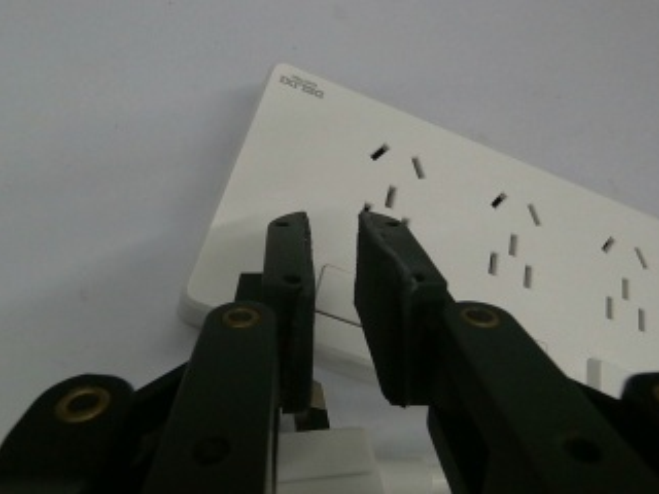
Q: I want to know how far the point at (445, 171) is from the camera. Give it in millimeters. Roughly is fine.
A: The depth is 150mm.
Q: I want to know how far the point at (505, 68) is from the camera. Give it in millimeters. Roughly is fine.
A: The depth is 211mm.
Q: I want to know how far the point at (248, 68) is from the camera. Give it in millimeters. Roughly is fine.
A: The depth is 171mm.
